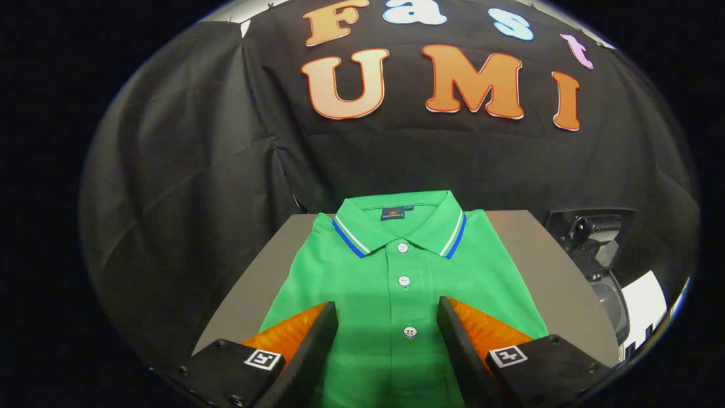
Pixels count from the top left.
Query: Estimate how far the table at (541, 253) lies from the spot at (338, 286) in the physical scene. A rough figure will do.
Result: 26 cm.
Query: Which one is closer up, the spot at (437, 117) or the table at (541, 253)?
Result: The table at (541, 253).
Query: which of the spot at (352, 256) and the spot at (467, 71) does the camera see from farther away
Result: The spot at (467, 71).
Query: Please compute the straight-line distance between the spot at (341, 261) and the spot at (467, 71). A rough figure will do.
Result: 78 cm.
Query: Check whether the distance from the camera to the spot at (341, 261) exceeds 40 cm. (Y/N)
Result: N.
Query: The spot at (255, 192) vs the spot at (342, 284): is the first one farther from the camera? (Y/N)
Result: Y.
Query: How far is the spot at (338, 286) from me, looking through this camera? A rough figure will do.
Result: 20 cm.
